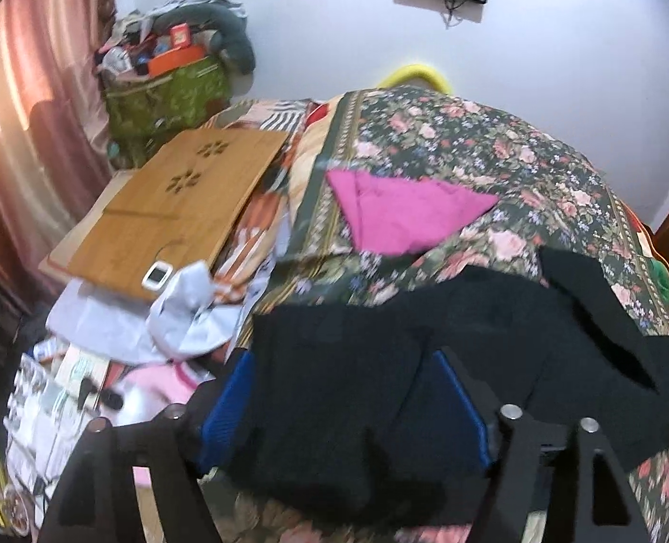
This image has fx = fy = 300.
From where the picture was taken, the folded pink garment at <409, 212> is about 45.3 cm away.
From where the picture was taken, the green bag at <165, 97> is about 100.0 cm away.
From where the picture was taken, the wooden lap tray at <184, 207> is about 48.5 cm away.
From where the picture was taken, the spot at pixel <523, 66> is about 96.8 cm away.
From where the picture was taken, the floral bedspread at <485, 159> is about 58.0 cm away.
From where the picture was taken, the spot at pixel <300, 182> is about 49.7 cm away.
